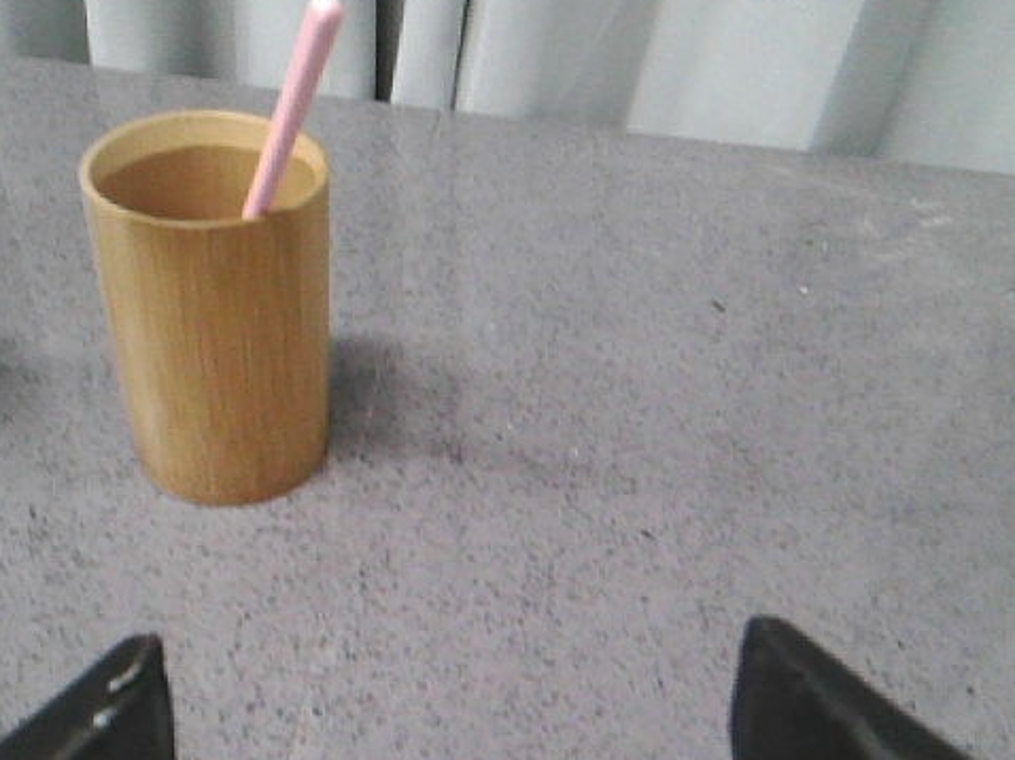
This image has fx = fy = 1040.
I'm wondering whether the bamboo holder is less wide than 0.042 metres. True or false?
false

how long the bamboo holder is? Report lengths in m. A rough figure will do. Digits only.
0.15

